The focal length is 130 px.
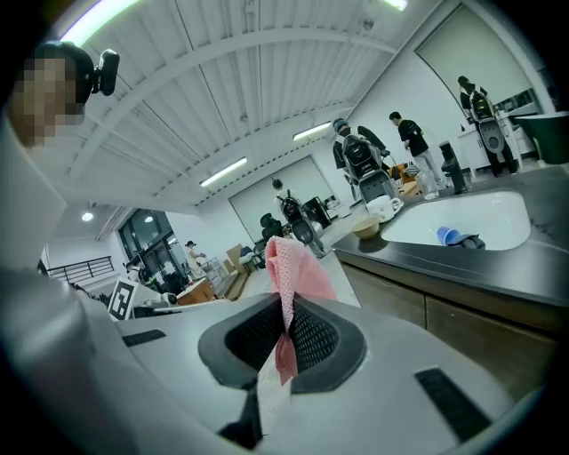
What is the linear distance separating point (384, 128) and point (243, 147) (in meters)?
3.662

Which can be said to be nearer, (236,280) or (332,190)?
(236,280)

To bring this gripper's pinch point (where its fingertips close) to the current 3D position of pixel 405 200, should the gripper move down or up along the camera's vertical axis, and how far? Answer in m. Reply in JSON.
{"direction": "up", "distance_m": 0.176}

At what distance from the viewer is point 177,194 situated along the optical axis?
2.806 metres

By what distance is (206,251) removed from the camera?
425.6 cm

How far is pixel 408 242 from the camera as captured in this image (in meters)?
0.298

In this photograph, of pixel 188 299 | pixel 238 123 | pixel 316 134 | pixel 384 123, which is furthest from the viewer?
pixel 316 134

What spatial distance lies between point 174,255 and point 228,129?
5.133 m

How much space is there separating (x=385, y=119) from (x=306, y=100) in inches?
84.92

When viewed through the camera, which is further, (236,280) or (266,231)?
(236,280)

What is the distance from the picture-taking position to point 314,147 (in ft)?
15.083

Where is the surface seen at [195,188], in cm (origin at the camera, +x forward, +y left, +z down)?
(316.6, 244.3, -97.2)

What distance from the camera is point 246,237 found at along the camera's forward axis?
4.486 m

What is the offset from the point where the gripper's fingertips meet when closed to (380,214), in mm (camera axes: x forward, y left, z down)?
(361, -382, -93)

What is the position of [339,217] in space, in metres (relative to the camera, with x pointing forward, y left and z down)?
(4.353, -1.819, -0.251)

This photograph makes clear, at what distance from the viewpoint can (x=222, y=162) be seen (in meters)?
2.673

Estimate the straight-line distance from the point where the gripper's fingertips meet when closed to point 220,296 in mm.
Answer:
3209

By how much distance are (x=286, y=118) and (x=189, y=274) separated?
4.649m

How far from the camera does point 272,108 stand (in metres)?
2.088

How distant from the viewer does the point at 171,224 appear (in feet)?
13.384

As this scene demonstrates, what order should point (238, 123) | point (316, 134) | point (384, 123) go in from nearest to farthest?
point (238, 123) < point (384, 123) < point (316, 134)

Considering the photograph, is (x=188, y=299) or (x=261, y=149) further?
(x=261, y=149)

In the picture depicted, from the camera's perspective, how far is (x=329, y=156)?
4.652 metres

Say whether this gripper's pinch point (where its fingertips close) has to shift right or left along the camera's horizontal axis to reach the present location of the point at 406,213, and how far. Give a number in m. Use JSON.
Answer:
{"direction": "right", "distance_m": 0.507}

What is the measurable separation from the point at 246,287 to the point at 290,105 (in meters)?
4.214

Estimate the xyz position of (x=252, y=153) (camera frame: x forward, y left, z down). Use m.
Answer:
(3.291, 0.870, -1.915)

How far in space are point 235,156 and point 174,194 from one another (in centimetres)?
178.0
